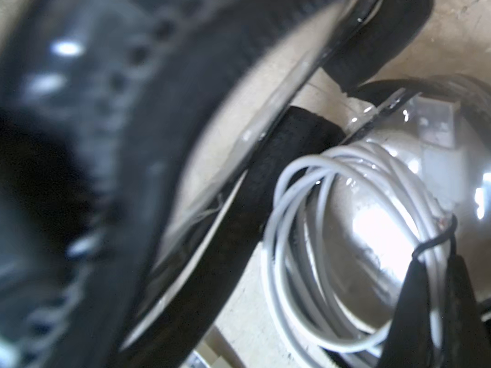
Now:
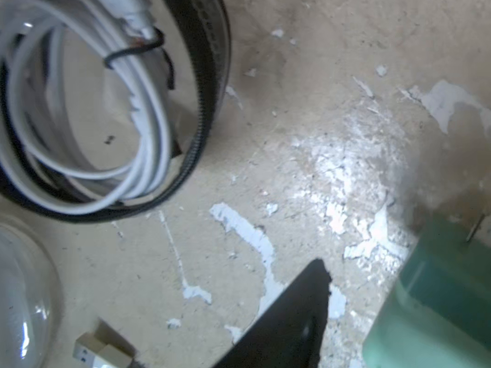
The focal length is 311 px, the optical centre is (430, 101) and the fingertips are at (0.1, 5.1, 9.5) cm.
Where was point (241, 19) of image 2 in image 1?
[452, 27]
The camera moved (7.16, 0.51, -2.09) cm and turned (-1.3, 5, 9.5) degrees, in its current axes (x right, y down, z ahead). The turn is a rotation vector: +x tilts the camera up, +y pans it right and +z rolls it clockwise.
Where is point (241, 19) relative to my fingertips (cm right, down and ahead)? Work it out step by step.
In image 1: (452, 27)
Lens distortion: small
With the camera's turn undone = (452, 27) rotated by (1.3, -5, -9.5) degrees = (412, 19)
Disparity in x = 412 − 241 = 171 px
Pixels from centre = 412 − 430 = -18 px
Depth = (focal length × move right − pixels from centre × move ahead) / disparity = (311 × 7.16 − (-18) × (-2.09)) / 171 = (2226.76 − 37.62) / 171 = 2189.14 / 171 = 12.8 cm
Right of the camera ≈ -7.8 cm
Down from the camera ≈ -3.2 cm
From the fingertips = (right, down, depth) − fingertips = (-7.8, -3.2, 12.8) − (0.1, 5.1, 9.5) = (-7.9, -8.3, 3.3) cm
Between the fingers? no
